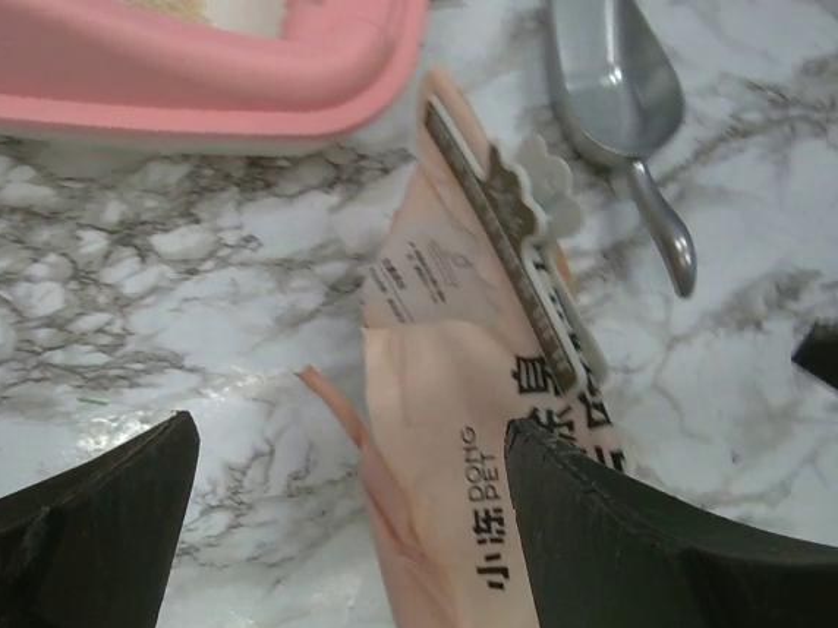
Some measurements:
1. Seen from the wrist camera, if a straight sideways move brings the gripper against the metal scoop at <618, 101>, which side of the metal scoop at <618, 101>, left or right, gets touched?
Left.
2. Which side of the salmon-pink litter box at <116, 72> do I nudge, left or right, so it ends up closer to the middle of the image?
Left.
